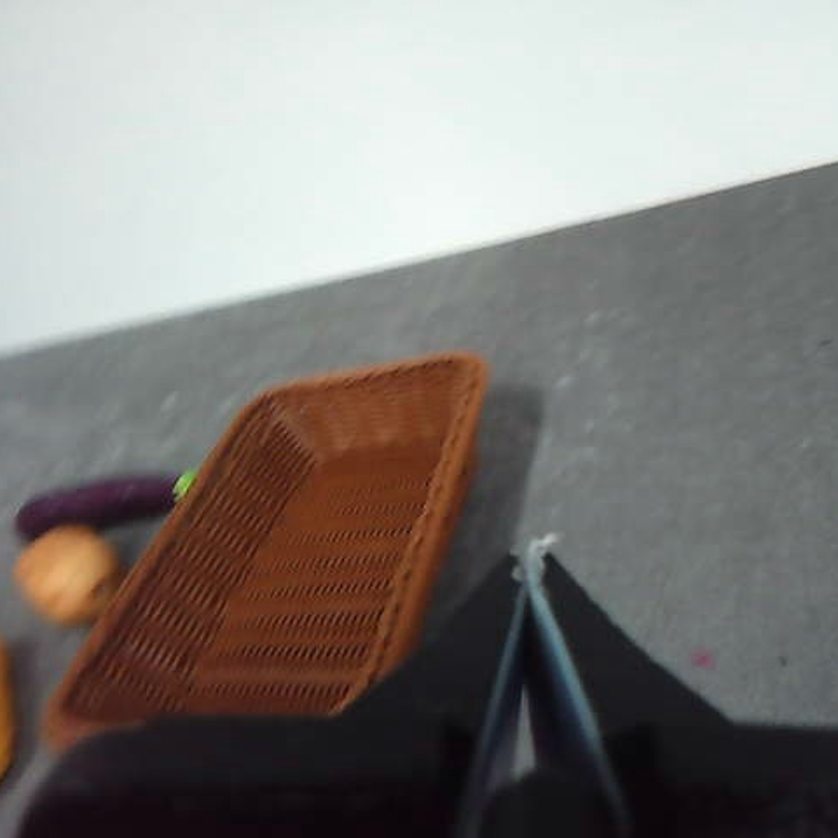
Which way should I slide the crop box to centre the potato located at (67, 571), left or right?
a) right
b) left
b
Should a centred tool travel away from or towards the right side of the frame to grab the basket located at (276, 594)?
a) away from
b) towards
a
